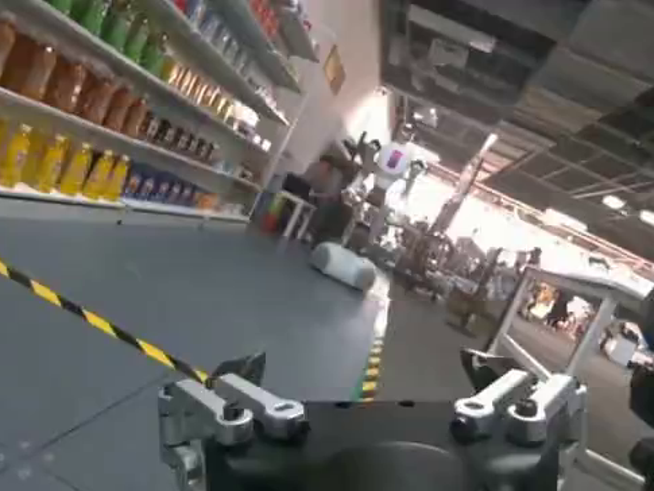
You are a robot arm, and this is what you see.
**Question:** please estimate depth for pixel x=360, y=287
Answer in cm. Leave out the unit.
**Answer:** 420.8

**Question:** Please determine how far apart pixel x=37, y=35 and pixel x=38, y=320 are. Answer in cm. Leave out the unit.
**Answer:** 117.3

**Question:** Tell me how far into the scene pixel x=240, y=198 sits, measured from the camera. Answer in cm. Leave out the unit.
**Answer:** 450.4

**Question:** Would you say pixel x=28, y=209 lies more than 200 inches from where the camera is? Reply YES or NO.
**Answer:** NO

